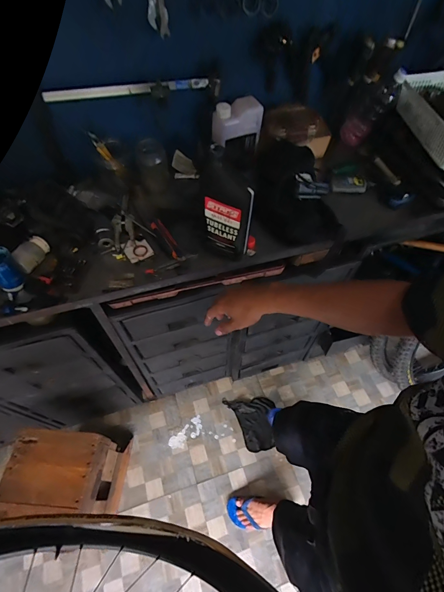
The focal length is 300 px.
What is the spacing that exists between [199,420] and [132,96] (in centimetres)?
119.3

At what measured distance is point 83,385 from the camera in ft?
3.468

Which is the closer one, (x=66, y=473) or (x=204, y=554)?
(x=204, y=554)

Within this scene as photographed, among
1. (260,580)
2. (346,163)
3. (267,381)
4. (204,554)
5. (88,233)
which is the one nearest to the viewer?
(260,580)

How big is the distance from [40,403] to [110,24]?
1.103m

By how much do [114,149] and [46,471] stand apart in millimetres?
934

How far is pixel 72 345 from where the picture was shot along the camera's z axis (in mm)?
826

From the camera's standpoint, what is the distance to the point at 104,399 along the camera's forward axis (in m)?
1.236

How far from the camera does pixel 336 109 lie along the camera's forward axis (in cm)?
94.8

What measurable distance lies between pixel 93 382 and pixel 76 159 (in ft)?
2.343

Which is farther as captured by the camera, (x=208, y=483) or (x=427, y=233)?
(x=208, y=483)

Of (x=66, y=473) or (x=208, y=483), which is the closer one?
(x=66, y=473)

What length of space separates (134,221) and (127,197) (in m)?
0.101

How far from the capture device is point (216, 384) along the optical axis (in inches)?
56.97

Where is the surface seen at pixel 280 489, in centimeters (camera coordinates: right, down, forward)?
(23.7, 78.4, 117.6)

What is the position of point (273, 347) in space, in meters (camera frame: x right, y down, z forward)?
(0.218, 0.220, 1.257)

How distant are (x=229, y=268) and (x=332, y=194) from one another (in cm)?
38.6

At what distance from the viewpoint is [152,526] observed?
1.788 feet

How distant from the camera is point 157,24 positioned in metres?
0.671

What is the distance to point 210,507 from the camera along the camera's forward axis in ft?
3.781

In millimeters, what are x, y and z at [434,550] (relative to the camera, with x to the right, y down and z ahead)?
(157, 188, 210)

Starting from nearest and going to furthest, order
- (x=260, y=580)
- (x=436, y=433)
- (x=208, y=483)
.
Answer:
1. (x=436, y=433)
2. (x=260, y=580)
3. (x=208, y=483)

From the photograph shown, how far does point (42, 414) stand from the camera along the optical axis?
3.789ft
